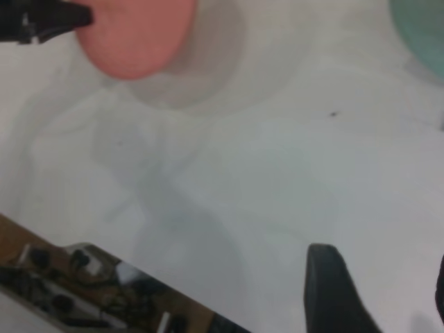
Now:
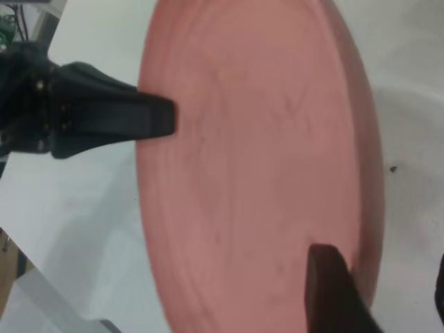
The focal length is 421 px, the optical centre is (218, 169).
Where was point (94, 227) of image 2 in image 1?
[69, 180]
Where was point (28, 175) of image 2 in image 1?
out of view
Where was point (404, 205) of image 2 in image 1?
[334, 146]
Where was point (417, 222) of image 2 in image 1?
[342, 155]
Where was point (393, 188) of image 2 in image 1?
[328, 136]
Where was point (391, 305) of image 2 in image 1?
[326, 207]
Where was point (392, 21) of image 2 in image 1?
[328, 34]
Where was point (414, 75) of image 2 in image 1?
[341, 68]
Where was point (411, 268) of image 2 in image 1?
[339, 183]
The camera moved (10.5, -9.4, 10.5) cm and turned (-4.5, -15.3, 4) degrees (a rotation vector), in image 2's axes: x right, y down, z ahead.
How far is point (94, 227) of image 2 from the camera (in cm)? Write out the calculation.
In image 1: (69, 180)
Lens distortion: small
With the camera's turn undone = (69, 180) rotated by (4.5, 15.3, -4) degrees = (187, 153)
Parallax in x = 187 - 94 = 93 px
Pixels from centre = 187 - 218 = -31 px
Depth = (focal length * move right - pixels from centre * move ahead) / parallax = (421 * 10.5 - (-31) * 10.5) / 93 = (4420.5 - (-325.5)) / 93 = 4746 / 93 = 51.0 cm
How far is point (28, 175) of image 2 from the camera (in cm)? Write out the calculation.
In image 1: out of view, so can't triangulate
Depth: about 65.2 cm
